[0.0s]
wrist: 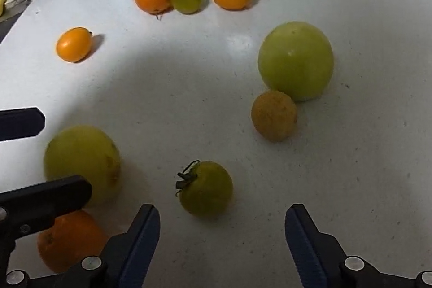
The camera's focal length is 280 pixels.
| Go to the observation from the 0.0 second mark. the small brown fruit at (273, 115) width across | 3.0 cm. |
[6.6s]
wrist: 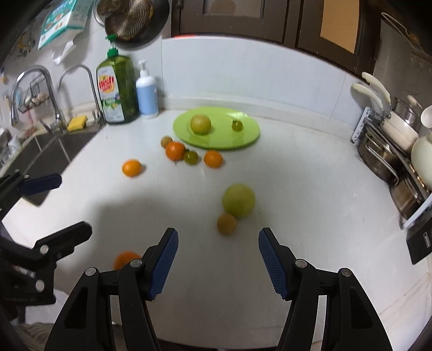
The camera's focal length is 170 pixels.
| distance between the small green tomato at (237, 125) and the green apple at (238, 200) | 24.7 cm. |
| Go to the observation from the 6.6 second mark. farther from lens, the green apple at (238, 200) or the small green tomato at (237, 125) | The small green tomato. |
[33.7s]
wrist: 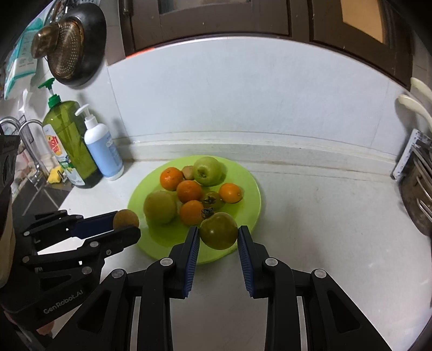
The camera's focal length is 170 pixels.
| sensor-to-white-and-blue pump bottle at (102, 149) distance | 28.4 cm. |
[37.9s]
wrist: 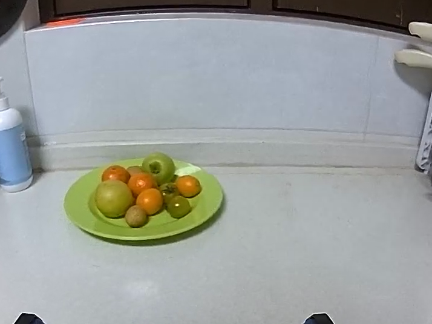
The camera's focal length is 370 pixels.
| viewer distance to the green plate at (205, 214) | 47.9 cm. |
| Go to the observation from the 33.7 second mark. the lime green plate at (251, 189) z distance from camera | 26.7 cm. |
